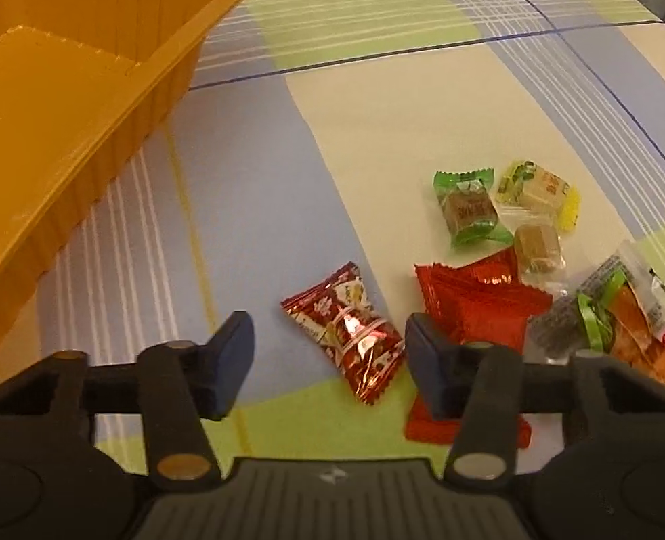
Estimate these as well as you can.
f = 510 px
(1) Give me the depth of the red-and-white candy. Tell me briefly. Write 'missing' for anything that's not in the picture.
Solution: The red-and-white candy lies at roughly 0.188 m from the camera.
